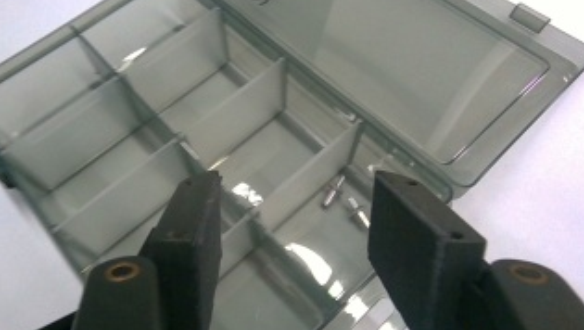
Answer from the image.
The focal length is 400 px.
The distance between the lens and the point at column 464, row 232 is 7.8 centimeters.
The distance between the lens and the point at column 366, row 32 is 25.4 centimeters.
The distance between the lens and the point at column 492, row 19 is 25.8 centimeters.
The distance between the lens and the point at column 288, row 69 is 20.2 centimeters.
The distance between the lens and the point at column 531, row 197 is 20.8 centimeters.
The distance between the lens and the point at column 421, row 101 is 23.1 centimeters.
